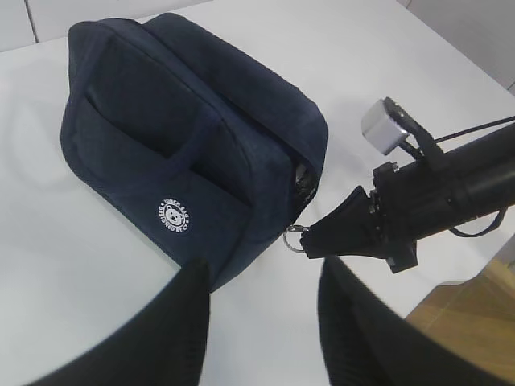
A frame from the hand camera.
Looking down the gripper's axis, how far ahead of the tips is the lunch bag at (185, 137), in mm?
191
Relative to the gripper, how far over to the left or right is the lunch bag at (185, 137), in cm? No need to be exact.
left: 6
